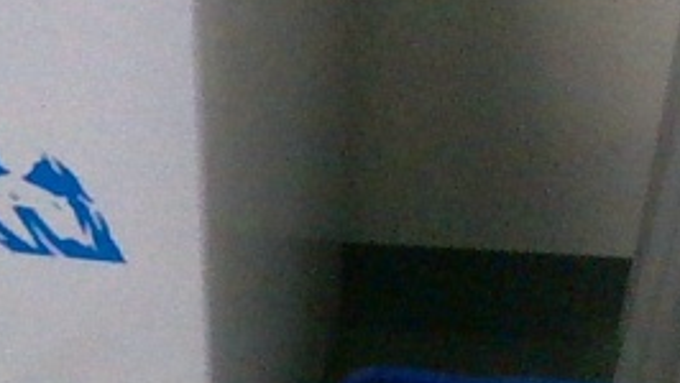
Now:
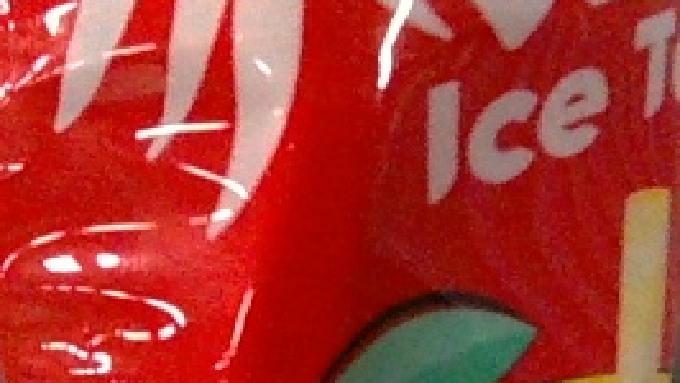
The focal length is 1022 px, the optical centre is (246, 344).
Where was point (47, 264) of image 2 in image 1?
out of view
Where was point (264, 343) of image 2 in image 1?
moved
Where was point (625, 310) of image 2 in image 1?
moved
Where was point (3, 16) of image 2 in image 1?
out of view
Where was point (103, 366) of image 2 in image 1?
moved
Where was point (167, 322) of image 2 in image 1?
out of view
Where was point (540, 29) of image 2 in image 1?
out of view
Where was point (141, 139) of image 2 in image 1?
out of view
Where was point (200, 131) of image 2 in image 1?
out of view
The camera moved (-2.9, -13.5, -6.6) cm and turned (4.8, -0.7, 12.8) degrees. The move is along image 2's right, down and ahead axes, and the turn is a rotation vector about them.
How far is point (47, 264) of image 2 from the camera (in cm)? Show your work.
Same point in image 1: out of view, so can't triangulate
Depth ~ 6.3 cm
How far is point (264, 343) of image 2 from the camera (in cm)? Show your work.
Same point in image 1: it moved, so can't triangulate
Depth ~ 6.0 cm
